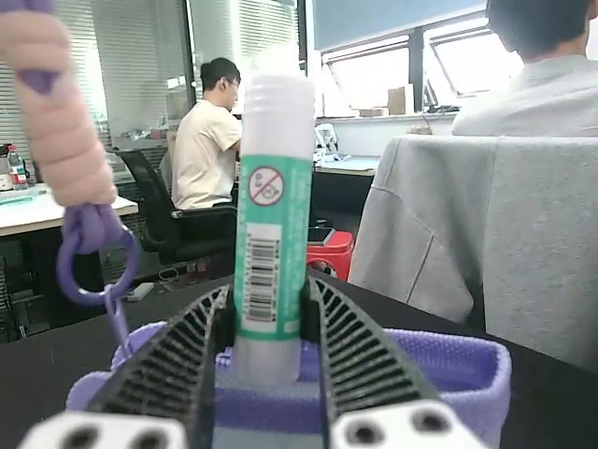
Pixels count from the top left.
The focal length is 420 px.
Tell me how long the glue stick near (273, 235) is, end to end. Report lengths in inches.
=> Approximately 3.6 inches.
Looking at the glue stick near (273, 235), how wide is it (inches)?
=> 0.8 inches wide.
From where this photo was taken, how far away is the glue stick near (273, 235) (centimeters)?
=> Roughly 12.5 centimeters.
